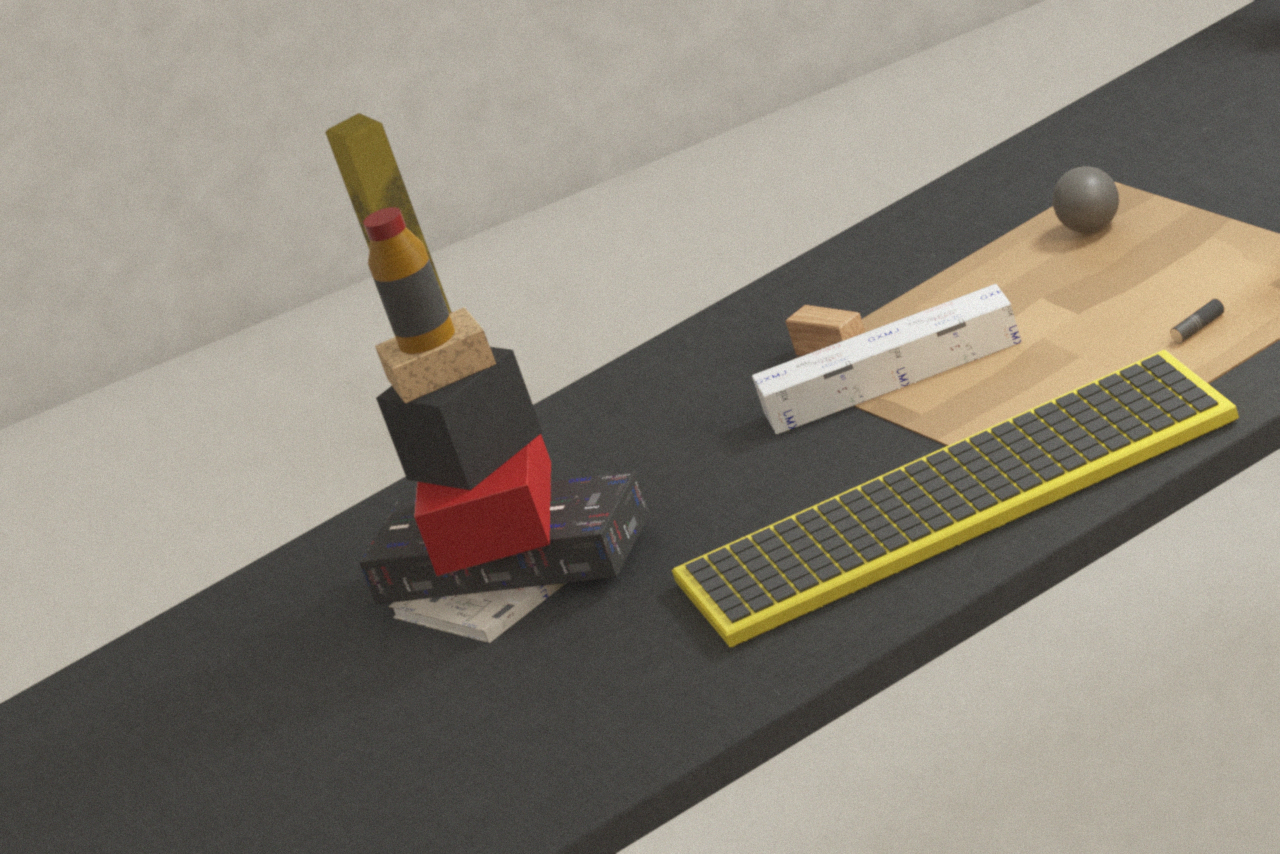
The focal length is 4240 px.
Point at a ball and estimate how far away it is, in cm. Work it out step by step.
Position in the image: (1085, 199)
Edges: (1052, 199), (1118, 199)
Span in pixels = 1118 − 1052 = 66 px
Actual span ≈ 5.6 cm
Distance = focal length × actual span / span in pixels = 4240 × 5.6 / 66 = 359.8 cm
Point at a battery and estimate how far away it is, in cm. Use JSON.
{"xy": [1197, 320], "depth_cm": 339.8}
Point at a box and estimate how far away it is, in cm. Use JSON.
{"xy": [572, 554], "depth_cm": 332.3}
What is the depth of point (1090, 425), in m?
3.288
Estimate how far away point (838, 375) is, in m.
3.462
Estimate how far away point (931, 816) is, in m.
4.633
